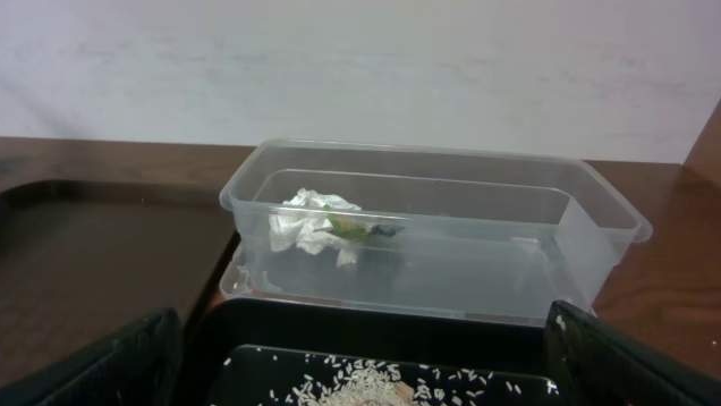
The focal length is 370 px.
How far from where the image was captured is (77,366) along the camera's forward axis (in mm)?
65

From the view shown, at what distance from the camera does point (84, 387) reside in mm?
65

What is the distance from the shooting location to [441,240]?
27.7cm

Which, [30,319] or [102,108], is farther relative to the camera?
[102,108]

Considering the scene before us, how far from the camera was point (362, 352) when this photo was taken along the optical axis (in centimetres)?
27.1

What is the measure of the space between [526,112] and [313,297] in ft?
1.489

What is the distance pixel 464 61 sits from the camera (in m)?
0.538

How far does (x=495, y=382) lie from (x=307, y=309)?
0.142 m

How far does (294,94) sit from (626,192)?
0.506m

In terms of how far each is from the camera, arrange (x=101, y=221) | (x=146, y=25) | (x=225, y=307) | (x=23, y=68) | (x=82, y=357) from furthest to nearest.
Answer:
(x=23, y=68)
(x=146, y=25)
(x=101, y=221)
(x=225, y=307)
(x=82, y=357)

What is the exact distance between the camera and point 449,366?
10.52 inches

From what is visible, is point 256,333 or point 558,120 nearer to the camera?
point 256,333

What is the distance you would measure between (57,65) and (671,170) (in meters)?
0.976

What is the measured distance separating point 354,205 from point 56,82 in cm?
52.8

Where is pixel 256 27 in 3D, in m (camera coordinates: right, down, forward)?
(-0.147, -0.249, 0.516)

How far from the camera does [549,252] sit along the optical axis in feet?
0.895

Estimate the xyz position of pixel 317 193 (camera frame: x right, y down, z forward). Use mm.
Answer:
(-45, -10, 392)

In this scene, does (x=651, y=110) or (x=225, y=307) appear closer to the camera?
(x=225, y=307)

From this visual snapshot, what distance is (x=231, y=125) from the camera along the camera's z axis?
591mm

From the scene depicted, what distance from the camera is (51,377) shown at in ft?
0.202

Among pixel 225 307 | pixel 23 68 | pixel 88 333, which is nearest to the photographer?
pixel 225 307

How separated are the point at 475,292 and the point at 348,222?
119 mm

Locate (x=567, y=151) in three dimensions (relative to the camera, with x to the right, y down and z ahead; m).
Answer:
(0.341, -0.085, 0.607)
